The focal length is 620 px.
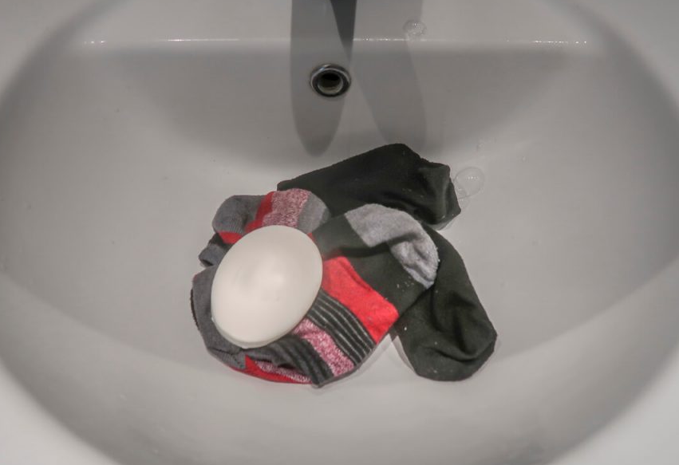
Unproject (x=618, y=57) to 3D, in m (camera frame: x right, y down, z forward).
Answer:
(0.23, -0.15, 0.52)

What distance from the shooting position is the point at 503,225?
0.59 m

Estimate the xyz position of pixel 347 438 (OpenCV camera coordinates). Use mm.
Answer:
(6, 149, 452)

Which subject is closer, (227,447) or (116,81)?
(227,447)

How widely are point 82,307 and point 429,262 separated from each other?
0.29 meters

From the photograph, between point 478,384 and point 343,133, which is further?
point 343,133

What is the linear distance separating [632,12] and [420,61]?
0.59 ft

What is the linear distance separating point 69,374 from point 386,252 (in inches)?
10.9

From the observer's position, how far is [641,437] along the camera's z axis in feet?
1.14

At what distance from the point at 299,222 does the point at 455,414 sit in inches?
8.9

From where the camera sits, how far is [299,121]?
61cm

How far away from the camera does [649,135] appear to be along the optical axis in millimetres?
496

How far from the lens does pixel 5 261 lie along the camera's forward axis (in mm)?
447

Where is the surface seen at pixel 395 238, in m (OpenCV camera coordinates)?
(0.05, 0.01, 0.56)

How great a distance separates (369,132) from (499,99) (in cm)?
13

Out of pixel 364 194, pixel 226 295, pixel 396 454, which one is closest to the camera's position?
pixel 396 454

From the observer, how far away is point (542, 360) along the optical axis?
1.57 feet

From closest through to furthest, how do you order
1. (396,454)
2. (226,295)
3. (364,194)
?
(396,454) → (226,295) → (364,194)

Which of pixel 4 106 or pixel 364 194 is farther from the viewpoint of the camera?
pixel 364 194

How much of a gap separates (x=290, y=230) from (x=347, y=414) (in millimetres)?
164

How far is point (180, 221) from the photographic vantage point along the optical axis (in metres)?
0.60

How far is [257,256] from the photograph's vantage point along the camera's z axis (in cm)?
52

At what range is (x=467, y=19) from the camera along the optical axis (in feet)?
1.79
